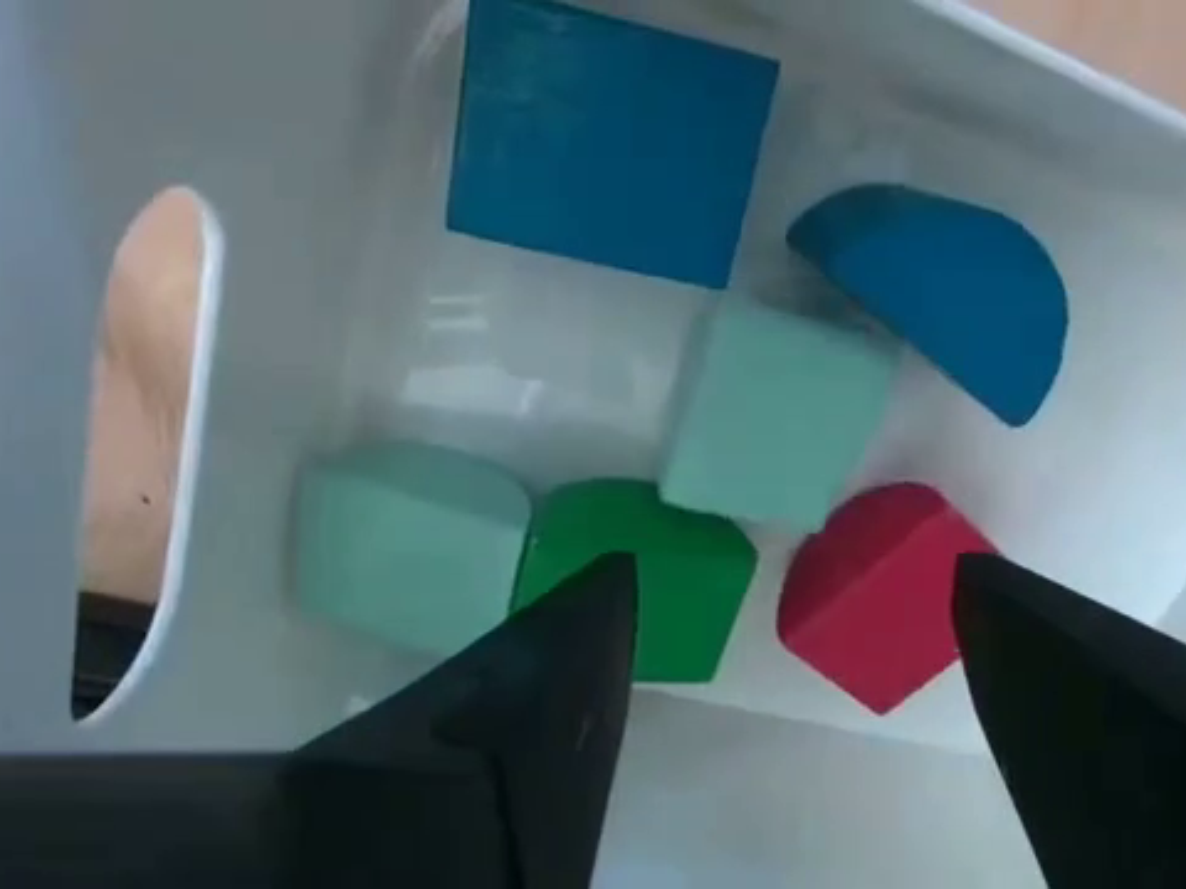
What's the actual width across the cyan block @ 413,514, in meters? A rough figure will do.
Just about 0.04 m.
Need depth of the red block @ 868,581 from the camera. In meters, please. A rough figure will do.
Around 0.14 m.
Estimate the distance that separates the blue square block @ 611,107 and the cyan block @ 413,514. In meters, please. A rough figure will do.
Straight line: 0.07 m.
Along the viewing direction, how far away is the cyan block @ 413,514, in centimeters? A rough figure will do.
That's 13 cm.
